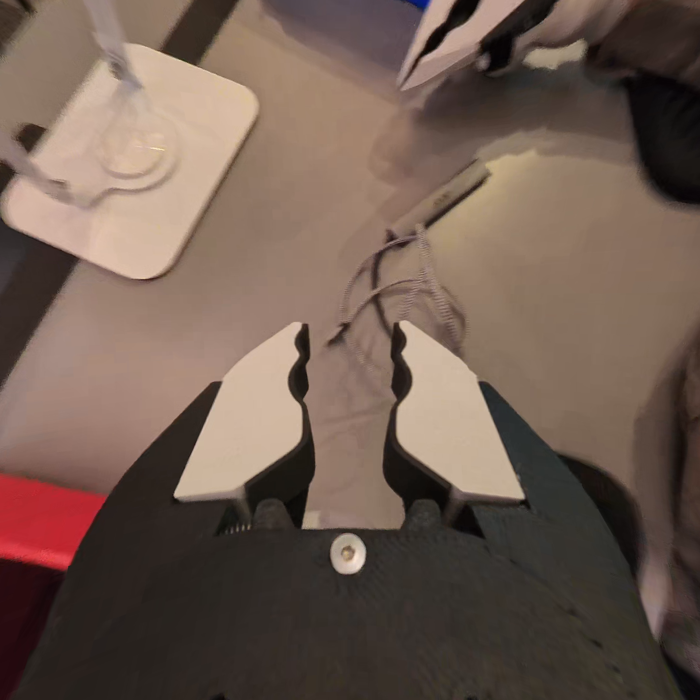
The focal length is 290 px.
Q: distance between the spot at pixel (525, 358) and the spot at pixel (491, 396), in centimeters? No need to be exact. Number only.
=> 22
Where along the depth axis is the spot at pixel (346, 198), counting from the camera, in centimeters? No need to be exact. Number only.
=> 29
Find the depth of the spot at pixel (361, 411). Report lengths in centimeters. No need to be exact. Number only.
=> 26
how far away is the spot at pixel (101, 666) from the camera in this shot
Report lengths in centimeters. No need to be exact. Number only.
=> 4
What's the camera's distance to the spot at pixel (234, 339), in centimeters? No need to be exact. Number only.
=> 26
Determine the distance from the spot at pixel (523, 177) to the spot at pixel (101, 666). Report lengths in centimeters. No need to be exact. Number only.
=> 40
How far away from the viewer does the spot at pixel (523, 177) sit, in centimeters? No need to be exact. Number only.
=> 30
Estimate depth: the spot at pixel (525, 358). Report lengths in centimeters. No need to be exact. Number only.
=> 27
